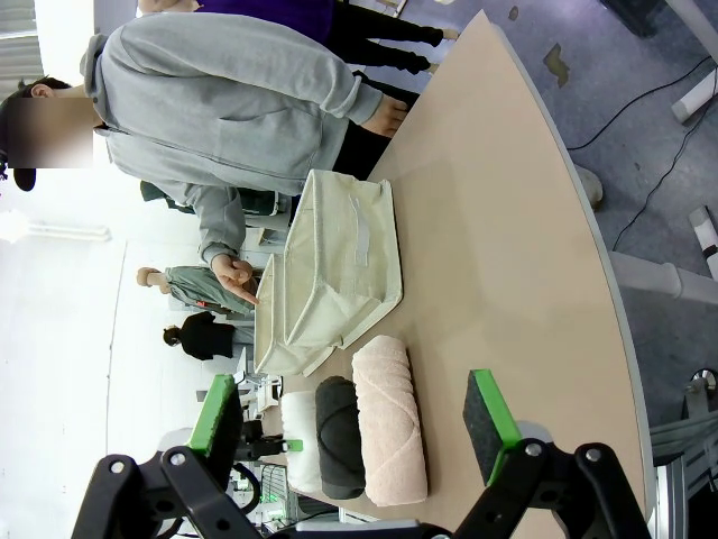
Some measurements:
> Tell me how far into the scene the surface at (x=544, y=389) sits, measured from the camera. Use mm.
That's 316 mm.
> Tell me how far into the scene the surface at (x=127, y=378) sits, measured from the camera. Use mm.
That's 3863 mm.
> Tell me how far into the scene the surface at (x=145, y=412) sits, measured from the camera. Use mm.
That's 3765 mm.
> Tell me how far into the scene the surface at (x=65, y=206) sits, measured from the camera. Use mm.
That's 4030 mm.
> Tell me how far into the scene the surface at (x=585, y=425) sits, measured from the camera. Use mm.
That's 268 mm.
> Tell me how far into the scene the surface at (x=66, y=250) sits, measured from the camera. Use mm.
That's 4266 mm.
